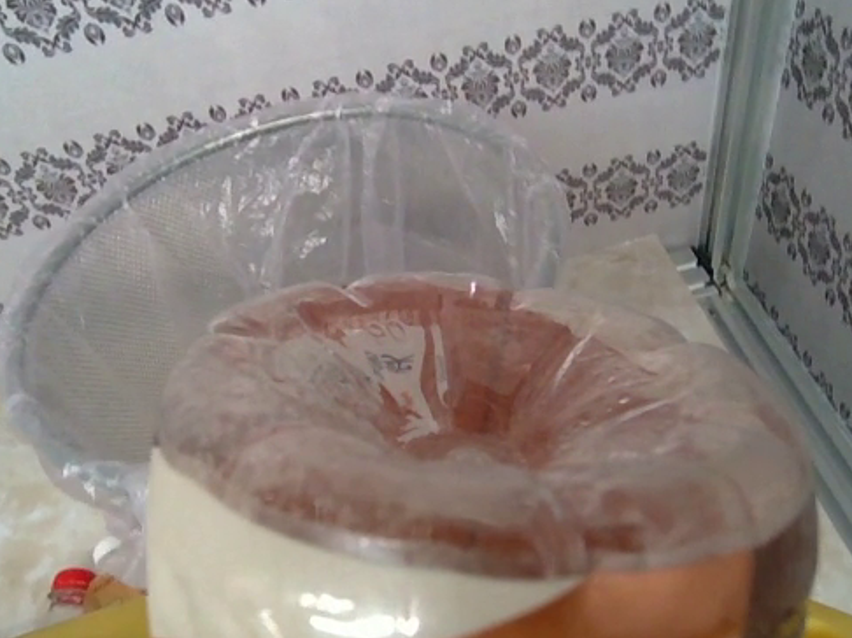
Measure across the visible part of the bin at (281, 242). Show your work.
True size ≈ 26.3 cm
Edges: (33, 444), (488, 120)
Size in the image = sqrt((488 - 33)^2 + (444 - 120)^2) = 559 px
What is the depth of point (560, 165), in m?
0.625
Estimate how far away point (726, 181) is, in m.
0.633
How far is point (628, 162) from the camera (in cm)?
63.4
